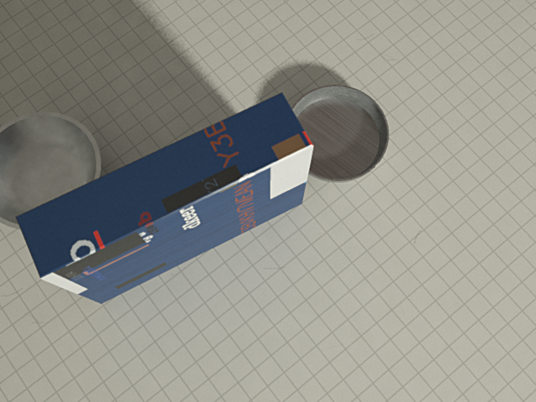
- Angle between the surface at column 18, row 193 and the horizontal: 7°
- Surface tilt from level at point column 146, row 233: 90°
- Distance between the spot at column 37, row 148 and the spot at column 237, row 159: 0.180 m
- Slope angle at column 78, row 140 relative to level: 48°
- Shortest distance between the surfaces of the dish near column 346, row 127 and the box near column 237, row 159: 0.007 m
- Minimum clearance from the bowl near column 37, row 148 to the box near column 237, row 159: 0.020 m
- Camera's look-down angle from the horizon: 73°
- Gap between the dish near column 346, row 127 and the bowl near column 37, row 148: 0.122 m
